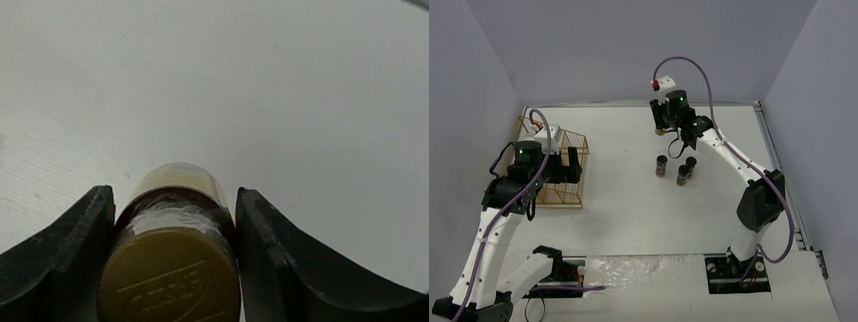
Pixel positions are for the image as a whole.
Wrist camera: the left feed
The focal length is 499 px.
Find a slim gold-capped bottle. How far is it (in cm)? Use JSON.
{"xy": [172, 286], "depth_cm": 9.5}
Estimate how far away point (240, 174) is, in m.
0.404
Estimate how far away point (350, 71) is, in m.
0.438
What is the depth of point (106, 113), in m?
0.408
